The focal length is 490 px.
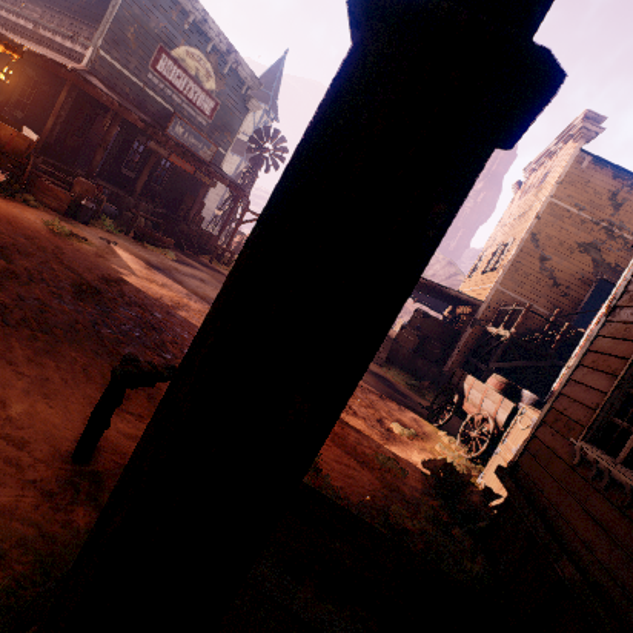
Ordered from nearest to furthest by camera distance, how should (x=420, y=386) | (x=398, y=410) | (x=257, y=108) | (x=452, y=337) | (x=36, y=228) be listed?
(x=36, y=228) < (x=398, y=410) < (x=420, y=386) < (x=452, y=337) < (x=257, y=108)

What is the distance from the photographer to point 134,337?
7020 millimetres

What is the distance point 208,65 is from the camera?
21.3m

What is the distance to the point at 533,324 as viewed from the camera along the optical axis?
66.5 ft

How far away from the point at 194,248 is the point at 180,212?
2936 mm

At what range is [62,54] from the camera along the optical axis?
1662 cm

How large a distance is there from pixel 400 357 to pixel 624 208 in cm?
1036

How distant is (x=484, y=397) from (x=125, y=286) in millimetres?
8599

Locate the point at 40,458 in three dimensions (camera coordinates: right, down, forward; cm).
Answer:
(-201, 103, 348)

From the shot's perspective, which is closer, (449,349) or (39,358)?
(39,358)

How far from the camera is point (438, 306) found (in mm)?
33588

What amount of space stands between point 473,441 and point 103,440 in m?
9.32

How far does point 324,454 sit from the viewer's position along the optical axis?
677 centimetres

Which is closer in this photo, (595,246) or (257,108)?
(595,246)

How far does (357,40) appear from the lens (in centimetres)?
84

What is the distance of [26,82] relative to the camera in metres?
17.9

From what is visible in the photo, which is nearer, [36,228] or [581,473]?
[581,473]

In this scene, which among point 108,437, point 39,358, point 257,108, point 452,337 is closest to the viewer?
point 108,437

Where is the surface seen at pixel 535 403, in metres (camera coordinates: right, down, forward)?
(5.14, 2.04, 11.98)

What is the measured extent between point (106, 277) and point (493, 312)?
15779 millimetres

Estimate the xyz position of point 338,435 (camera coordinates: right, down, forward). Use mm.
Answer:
(336, 1897, 7931)

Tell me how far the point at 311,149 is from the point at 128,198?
1968 centimetres

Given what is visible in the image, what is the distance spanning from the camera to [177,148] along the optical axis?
758 inches
